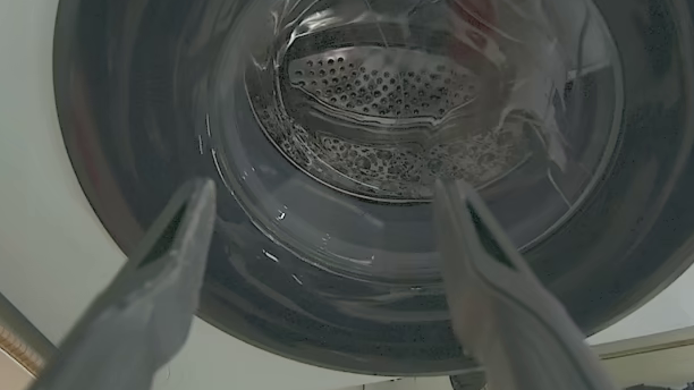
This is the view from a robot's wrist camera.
Q1. How far away from the viewer does the spot at pixel (673, 132) sit? Reply in plain English.
A1. Maybe 14.5 in.

Q2. Say how far the spot at pixel (673, 132) is from the spot at pixel (61, 123). Reply in plain English.
A2. It comes to 16.1 in.

Q3. Estimate the distance from the camera to the spot at pixel (384, 293). Reply in plain English.
A3. It's roughly 20.3 in from the lens.

Q4. depth of the spot at pixel (455, 98)
Reply in plain English.
A4. Maybe 16.8 in.

Q5. Depth estimate for the spot at pixel (61, 123), please. Reply in plain English.
A5. Close to 14.5 in.

Q6. the spot at pixel (639, 268) or the spot at pixel (553, 45) nearer to camera
Reply in plain English.
A6. The spot at pixel (553, 45) is closer to the camera.

